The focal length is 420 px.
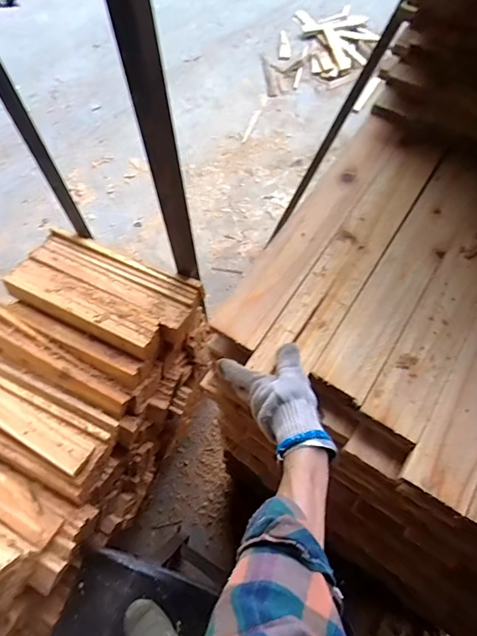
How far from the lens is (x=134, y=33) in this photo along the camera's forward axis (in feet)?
2.09

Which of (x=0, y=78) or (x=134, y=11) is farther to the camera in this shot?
(x=0, y=78)

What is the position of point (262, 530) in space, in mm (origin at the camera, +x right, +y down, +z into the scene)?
(19, 172, 337)

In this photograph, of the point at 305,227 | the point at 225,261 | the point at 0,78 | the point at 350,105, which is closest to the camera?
the point at 305,227

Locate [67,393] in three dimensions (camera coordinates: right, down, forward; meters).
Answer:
(-0.471, 0.206, 1.146)

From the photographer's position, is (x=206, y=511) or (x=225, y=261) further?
(x=225, y=261)

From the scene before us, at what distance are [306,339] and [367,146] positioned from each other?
0.36 metres

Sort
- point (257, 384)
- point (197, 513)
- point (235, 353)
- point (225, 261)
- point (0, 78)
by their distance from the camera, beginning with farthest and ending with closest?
1. point (225, 261)
2. point (197, 513)
3. point (0, 78)
4. point (235, 353)
5. point (257, 384)

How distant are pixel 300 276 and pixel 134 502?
41.62 inches

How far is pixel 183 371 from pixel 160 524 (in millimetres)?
826

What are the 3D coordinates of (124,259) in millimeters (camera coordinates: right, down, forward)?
(-358, -183, 1305)

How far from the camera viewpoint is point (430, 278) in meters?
0.59

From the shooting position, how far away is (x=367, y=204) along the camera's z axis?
0.66 m

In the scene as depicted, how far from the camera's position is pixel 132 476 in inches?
50.16

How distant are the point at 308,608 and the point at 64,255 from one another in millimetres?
1266

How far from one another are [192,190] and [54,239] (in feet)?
4.72

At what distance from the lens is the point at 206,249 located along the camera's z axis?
2.49 metres

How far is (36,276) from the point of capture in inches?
49.24

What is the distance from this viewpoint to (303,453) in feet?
1.35

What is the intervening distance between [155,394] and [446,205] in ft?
3.07

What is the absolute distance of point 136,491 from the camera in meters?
1.32

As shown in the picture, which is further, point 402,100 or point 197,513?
point 197,513

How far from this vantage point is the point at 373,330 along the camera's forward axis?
0.55 metres
